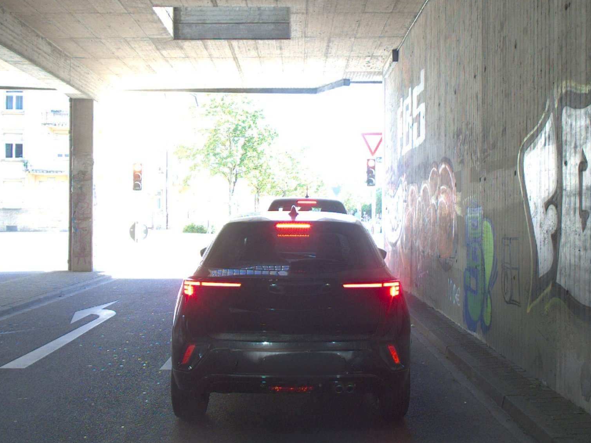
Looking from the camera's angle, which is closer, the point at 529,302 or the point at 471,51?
the point at 529,302

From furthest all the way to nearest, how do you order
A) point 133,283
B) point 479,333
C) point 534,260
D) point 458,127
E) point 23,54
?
1. point 133,283
2. point 23,54
3. point 458,127
4. point 479,333
5. point 534,260

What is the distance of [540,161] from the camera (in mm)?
5596

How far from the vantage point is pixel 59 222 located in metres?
47.8

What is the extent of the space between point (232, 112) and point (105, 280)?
41156mm

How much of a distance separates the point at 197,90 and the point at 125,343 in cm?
1110

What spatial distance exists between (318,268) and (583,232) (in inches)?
84.3

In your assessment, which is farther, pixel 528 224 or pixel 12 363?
pixel 12 363

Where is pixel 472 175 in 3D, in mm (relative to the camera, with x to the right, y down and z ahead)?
(2233, -552, 7902)

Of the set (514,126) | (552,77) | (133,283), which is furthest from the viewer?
(133,283)

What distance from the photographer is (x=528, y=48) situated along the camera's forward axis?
19.7ft

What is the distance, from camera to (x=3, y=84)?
56.3 feet

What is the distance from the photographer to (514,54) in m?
6.39

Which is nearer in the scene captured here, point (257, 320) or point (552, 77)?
point (257, 320)

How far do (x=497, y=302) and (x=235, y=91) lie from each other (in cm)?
1212

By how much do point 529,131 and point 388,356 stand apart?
9.26ft

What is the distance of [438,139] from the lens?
9807mm

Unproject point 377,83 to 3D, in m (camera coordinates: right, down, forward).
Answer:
(2.17, -3.48, 16.63)

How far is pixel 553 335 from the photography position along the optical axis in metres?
5.38

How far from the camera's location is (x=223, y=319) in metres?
4.41

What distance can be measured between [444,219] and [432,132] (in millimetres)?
1561

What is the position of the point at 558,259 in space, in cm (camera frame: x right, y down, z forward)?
(225, 31, 531)

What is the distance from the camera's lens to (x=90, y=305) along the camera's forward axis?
10.6 m
